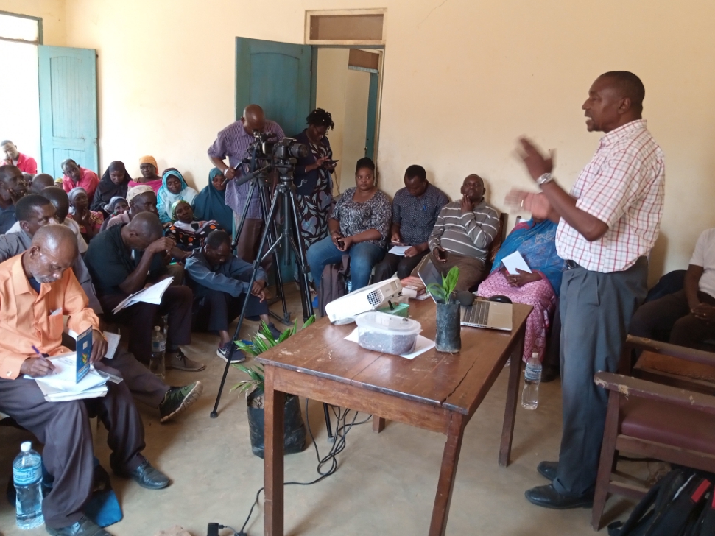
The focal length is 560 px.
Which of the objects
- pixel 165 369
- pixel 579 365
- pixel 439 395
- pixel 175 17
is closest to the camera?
pixel 439 395

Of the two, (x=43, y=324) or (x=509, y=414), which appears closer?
(x=43, y=324)

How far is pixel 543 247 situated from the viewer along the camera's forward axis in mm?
3639

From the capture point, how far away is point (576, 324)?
2.03m

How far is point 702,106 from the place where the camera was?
11.3 feet

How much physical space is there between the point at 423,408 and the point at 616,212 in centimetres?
90

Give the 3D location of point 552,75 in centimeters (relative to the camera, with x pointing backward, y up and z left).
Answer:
(-385, 132, -133)

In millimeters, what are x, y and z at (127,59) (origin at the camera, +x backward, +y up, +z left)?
(-5795, 2144, 2367)

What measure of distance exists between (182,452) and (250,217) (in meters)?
2.27

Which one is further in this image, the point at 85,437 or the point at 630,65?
the point at 630,65

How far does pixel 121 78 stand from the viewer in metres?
5.90

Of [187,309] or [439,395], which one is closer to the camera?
[439,395]

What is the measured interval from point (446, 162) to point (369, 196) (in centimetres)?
65

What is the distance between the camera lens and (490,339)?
187cm

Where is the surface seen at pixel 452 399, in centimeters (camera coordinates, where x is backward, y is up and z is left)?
(-143, -33, -24)

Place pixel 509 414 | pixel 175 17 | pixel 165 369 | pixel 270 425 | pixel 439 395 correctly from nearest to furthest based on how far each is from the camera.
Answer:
pixel 439 395 < pixel 270 425 < pixel 509 414 < pixel 165 369 < pixel 175 17

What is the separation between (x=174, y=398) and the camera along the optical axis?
2625 millimetres

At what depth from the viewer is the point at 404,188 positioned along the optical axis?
14.6ft

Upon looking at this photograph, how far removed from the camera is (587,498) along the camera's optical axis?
2162mm

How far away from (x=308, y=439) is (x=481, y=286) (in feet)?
5.42

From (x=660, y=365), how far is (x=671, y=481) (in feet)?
3.13

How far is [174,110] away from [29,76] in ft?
7.45

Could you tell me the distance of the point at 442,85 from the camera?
4.27 meters
